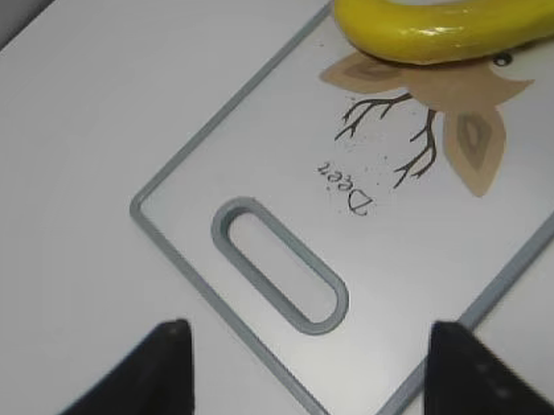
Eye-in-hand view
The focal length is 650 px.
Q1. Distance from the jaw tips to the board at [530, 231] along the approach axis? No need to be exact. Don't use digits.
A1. Two hundred forty-four millimetres

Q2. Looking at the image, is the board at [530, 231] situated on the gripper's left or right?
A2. Right

